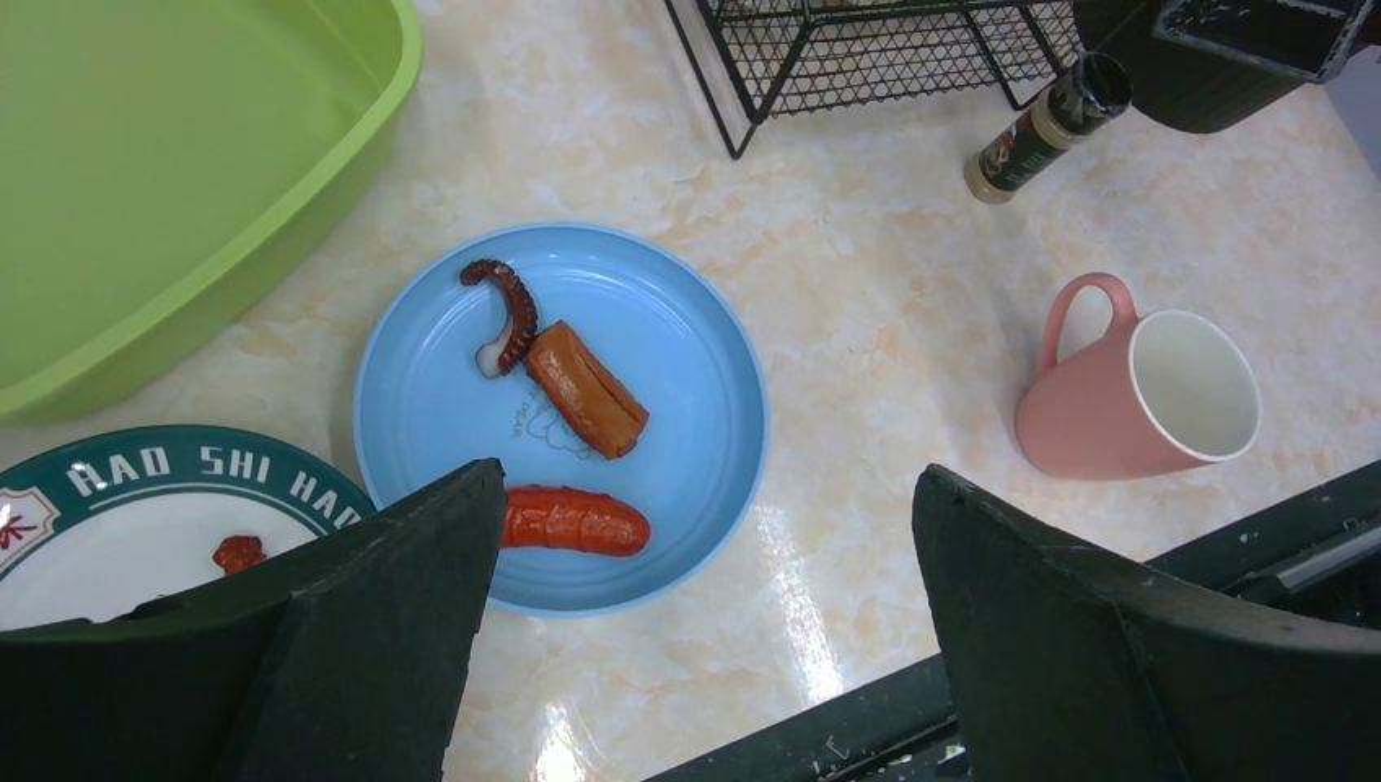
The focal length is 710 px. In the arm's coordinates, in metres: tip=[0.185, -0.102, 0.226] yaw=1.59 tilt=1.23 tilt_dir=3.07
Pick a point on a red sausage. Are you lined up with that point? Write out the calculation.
Red sausage: at (575, 522)
Where the gripper would land if lowered straight down: (593, 574)
Offset right in the picture ≈ -0.012 m
Offset up in the picture ≈ 0.021 m
Picture right, in the arm's axes = (cos(yaw), sin(yaw)) = (cos(1.59), sin(1.59)) = (-0.019, 1.000)
Picture up, in the arm's axes = (-sin(yaw), cos(yaw)) = (-1.000, -0.019)
Move = offset right * picture right + offset up * picture up = -0.012 * (-0.019, 1.000) + 0.021 * (-1.000, -0.019) = (-0.021, -0.012) m
Goal = tip + move = (0.185, -0.102) + (-0.021, -0.012) = (0.164, -0.114) m
Length of the move = sqrt((-0.021)^2 + (-0.012)^2) = 0.024 m
Lined up (within 0.02 m)? 0.024 >= 0.02, so no
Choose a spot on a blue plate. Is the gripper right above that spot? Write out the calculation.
Blue plate: at (684, 342)
Where the gripper would land if lowered straight down: (593, 574)
Offset right in the picture ≈ 0.043 m
Offset up in the picture ≈ 0.126 m
Picture right, in the arm's axes = (cos(yaw), sin(yaw)) = (cos(1.59), sin(1.59)) = (-0.019, 1.000)
Picture up, in the arm's axes = (-sin(yaw), cos(yaw)) = (-1.000, -0.019)
Move = offset right * picture right + offset up * picture up = 0.043 * (-0.019, 1.000) + 0.126 * (-1.000, -0.019) = (-0.127, 0.041) m
Goal = tip + move = (0.185, -0.102) + (-0.127, 0.041) = (0.058, -0.061) m
Length of the move = sqrt((-0.127)^2 + 0.041^2) = 0.133 m
Lined up (within 0.02 m)? 0.133 >= 0.02, so no
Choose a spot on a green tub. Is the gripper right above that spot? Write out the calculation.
Green tub: at (165, 163)
Where the gripper would land if lowered straight down: (593, 574)
Offset right in the picture ≈ -0.226 m
Offset up in the picture ≈ 0.193 m
Picture right, in the arm's axes = (cos(yaw), sin(yaw)) = (cos(1.59), sin(1.59)) = (-0.019, 1.000)
Picture up, in the arm's axes = (-sin(yaw), cos(yaw)) = (-1.000, -0.019)
Move = offset right * picture right + offset up * picture up = -0.226 * (-0.019, 1.000) + 0.193 * (-1.000, -0.019) = (-0.189, -0.230) m
Goal = tip + move = (0.185, -0.102) + (-0.189, -0.230) = (-0.004, -0.332) m
Length of the move = sqrt((-0.189)^2 + (-0.230)^2) = 0.298 m
Lined up (within 0.02 m)? 0.298 >= 0.02, so no
